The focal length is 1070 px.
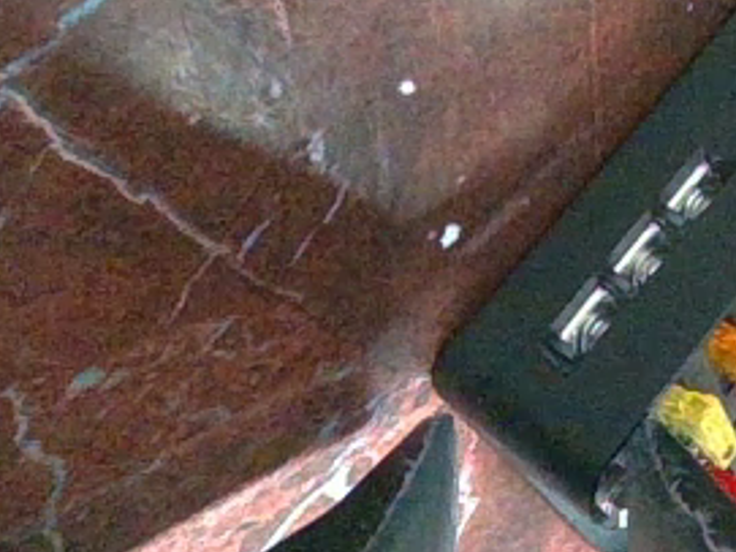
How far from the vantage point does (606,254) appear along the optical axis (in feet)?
0.49

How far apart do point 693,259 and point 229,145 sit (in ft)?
0.21

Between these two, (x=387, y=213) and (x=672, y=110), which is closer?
(x=387, y=213)

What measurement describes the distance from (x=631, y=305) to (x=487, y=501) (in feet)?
0.18

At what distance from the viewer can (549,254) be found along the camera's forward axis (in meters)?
0.16

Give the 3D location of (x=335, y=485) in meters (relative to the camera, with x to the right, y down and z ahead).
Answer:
(-0.004, 0.030, 0.156)

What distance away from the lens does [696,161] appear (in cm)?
15.2

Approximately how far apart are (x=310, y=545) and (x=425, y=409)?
0.07 m

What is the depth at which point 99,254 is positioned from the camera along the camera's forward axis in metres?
0.12

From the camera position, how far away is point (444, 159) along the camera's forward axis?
140mm

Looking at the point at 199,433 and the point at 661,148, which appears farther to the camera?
the point at 661,148

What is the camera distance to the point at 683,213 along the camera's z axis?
149 mm

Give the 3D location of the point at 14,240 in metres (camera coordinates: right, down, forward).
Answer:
(-0.033, -0.003, 0.109)

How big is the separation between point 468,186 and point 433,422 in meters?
0.03

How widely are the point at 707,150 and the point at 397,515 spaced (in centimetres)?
7.7

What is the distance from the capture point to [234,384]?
5.32 inches

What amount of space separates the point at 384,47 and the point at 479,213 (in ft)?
0.11

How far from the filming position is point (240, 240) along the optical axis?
0.13m

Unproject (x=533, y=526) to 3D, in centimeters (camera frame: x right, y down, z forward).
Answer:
(3.1, 4.7, 19.8)

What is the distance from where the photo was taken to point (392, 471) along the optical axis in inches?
4.74

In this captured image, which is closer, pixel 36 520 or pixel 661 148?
pixel 36 520
